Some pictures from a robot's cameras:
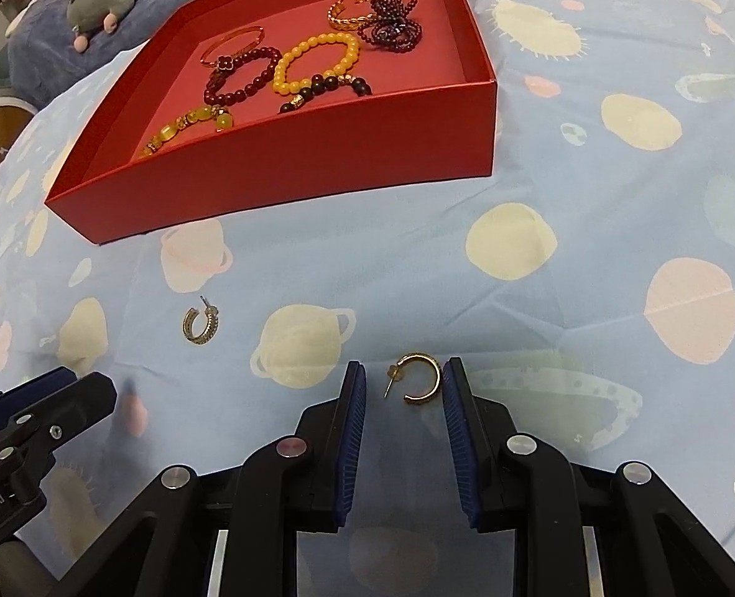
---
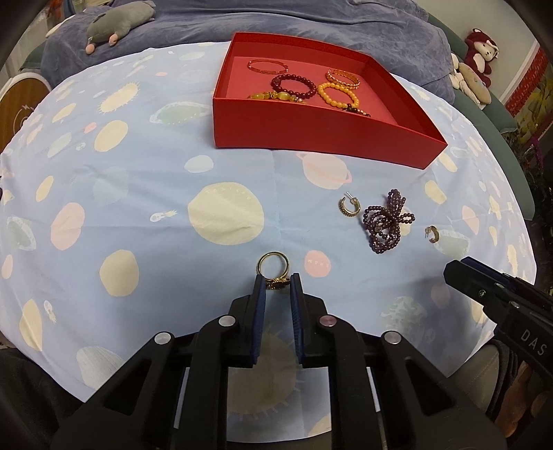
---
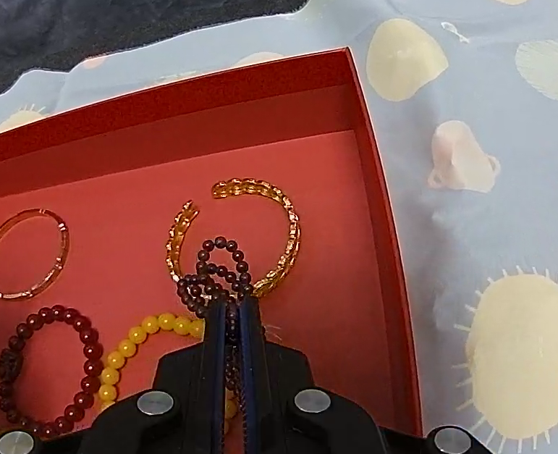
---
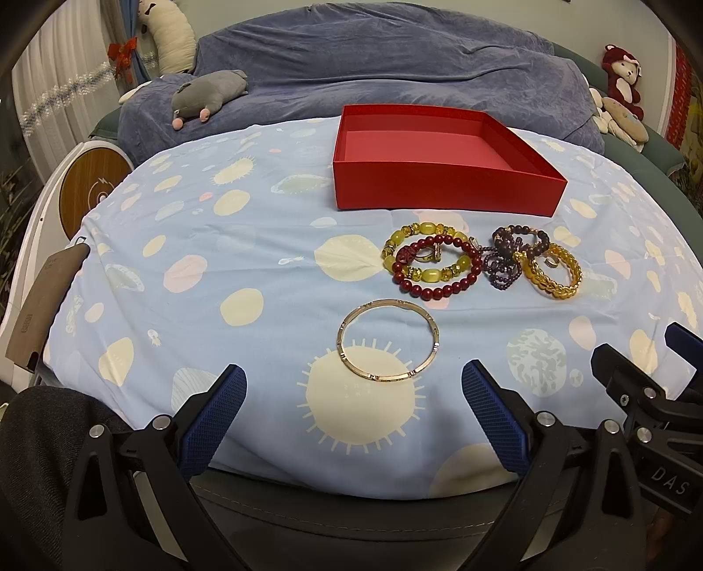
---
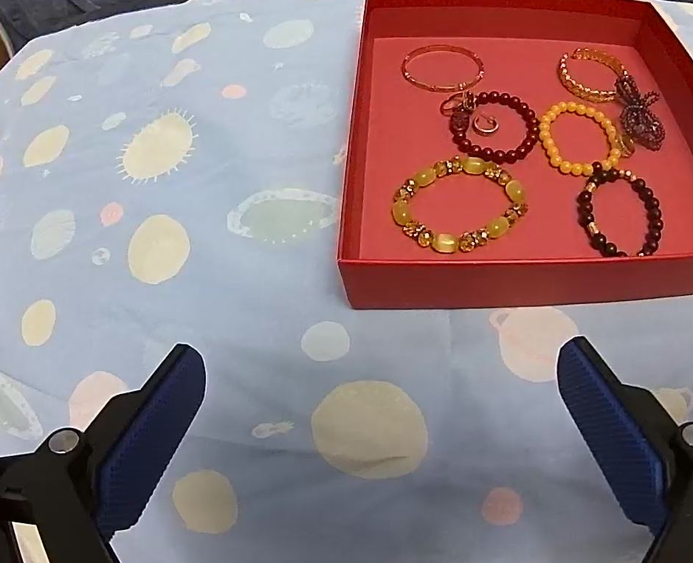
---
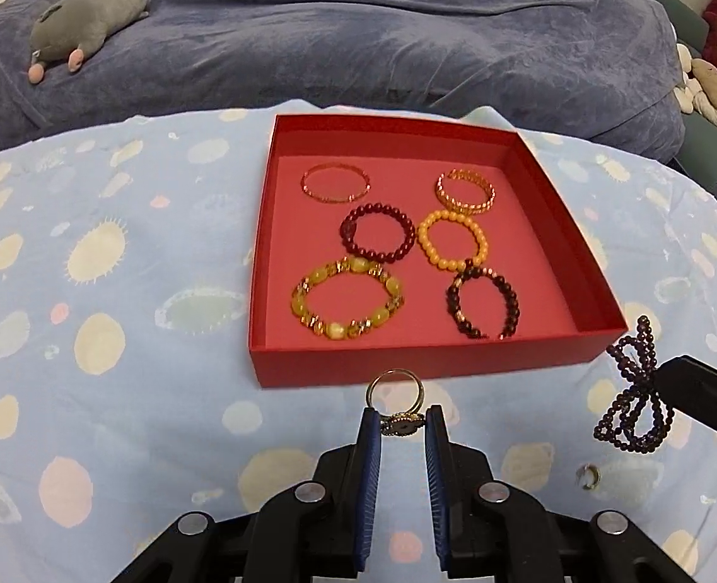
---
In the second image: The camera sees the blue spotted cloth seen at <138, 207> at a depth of 13.5cm.
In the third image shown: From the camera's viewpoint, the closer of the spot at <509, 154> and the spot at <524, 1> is the spot at <509, 154>.
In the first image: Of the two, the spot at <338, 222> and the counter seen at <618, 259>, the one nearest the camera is the counter seen at <618, 259>.
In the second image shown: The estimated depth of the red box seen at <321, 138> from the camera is 16.8cm.
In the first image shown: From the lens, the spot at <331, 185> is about 15.9cm away.
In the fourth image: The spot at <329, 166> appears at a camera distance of 31.3cm.
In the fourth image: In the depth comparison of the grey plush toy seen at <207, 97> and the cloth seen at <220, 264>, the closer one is the cloth.
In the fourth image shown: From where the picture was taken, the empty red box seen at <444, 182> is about 21.9cm away.
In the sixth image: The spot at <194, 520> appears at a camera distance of 6.6cm.
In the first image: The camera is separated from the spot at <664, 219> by 12.3cm.
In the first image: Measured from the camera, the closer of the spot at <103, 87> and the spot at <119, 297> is the spot at <119, 297>.
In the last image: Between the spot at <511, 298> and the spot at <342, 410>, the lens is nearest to the spot at <342, 410>.
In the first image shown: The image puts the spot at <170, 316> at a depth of 16.6cm.
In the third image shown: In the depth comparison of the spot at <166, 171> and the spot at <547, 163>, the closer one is the spot at <547, 163>.
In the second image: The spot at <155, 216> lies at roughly 13.5cm from the camera.
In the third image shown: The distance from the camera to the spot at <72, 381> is 17.5cm.
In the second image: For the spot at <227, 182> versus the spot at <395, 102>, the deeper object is the spot at <395, 102>.
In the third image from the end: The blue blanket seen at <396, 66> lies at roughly 95.5cm from the camera.
